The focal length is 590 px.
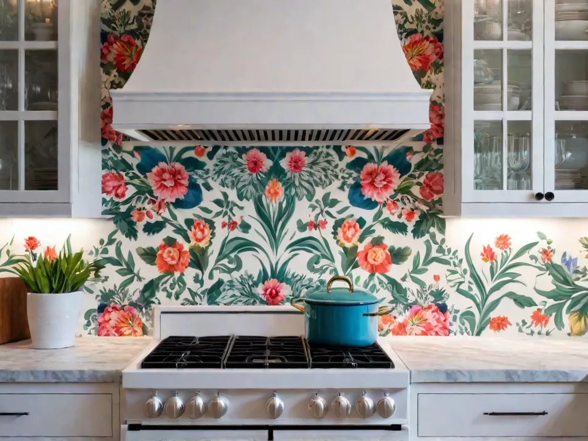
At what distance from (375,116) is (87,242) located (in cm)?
127

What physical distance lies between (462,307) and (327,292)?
0.65 metres

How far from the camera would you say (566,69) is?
208 centimetres

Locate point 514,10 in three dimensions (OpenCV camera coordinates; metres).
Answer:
(0.78, -0.74, 2.07)

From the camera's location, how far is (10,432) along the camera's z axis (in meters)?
1.78

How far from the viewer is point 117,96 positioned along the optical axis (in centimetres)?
189

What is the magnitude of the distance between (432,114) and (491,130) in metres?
0.34

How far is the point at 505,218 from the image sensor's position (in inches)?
90.9

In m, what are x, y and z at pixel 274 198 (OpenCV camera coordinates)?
(-0.08, -0.09, 2.37)

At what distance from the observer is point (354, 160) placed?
2368mm

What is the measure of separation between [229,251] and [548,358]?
1.23m

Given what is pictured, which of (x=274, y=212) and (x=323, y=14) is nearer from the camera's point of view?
(x=323, y=14)

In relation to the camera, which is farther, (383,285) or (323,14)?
(383,285)

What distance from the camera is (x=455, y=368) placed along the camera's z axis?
1799 millimetres

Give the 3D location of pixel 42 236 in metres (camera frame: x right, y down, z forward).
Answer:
(-1.02, 0.06, 2.37)

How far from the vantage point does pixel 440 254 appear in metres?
2.38

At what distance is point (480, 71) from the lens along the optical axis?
2.08 meters

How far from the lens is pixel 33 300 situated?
207 centimetres

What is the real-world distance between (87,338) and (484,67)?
1.81 metres

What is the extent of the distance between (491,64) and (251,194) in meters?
1.02

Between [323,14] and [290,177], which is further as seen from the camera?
[290,177]
